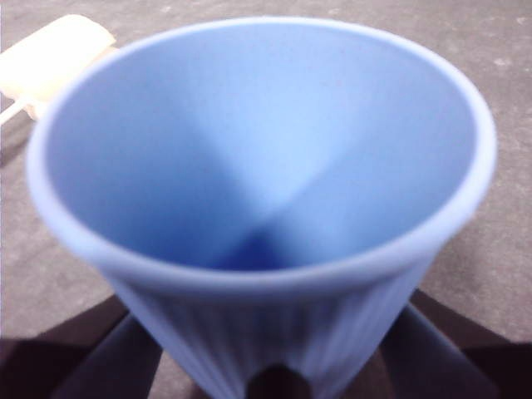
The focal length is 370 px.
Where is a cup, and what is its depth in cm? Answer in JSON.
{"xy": [263, 178], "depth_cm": 12.1}
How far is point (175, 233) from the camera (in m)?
0.113
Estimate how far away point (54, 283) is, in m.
0.176
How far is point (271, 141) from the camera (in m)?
0.114
